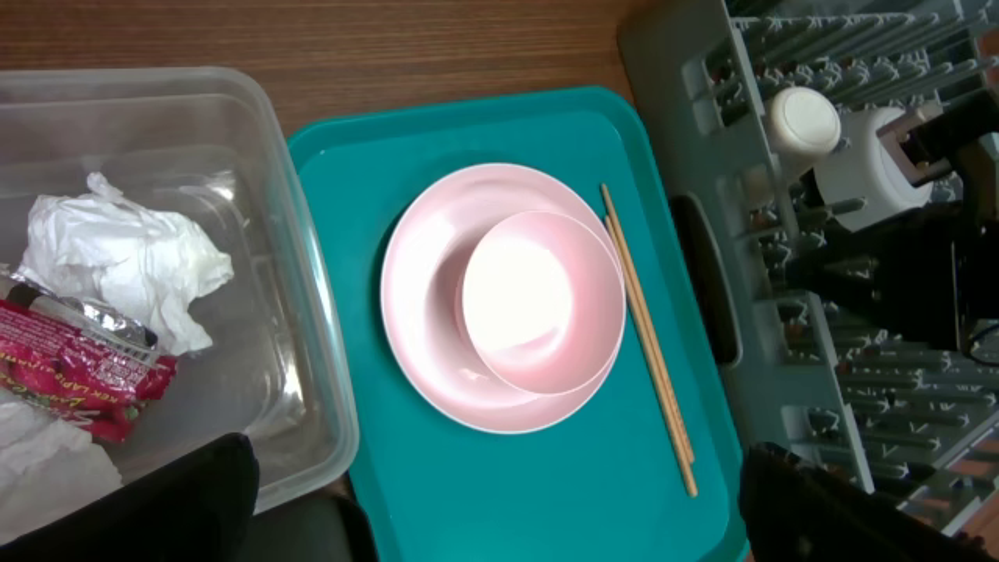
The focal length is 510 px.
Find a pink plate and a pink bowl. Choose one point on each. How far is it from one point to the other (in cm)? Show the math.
Pink plate: pixel (487, 192), depth: about 36.1 cm
Pink bowl: pixel (542, 288), depth: about 37.5 cm
Gap in the image plane: about 7.9 cm
Depth gap = 37.5 - 36.1 = 1.4 cm
Total distance = sqrt(gap in the image plane^2 + depth gap^2) = sqrt(7.9^2 + 1.4^2) = 8.0 cm
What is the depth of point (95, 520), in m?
0.06
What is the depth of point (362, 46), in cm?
35.7
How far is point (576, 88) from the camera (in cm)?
40.3
